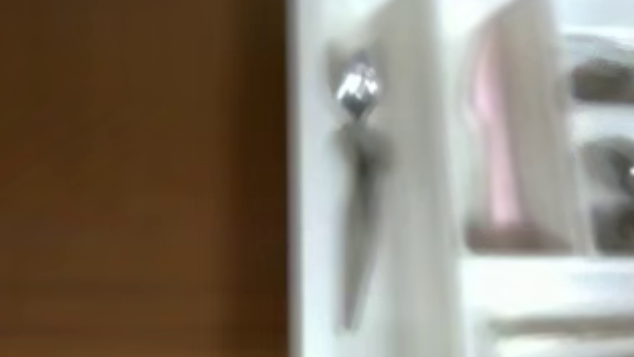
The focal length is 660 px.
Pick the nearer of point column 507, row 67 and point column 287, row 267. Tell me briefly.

Point column 287, row 267.

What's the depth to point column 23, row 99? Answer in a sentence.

It's about 16.7 in away.

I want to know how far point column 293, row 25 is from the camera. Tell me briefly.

16.7 in from the camera.

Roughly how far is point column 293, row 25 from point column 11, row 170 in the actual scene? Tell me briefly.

Approximately 7.9 in.

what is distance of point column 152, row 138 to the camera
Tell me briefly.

Around 16.9 in.

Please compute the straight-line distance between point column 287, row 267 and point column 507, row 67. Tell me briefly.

Best guess: 8.6 in.

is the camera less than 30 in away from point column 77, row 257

yes

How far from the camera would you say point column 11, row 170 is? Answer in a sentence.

The depth is 16.0 in.

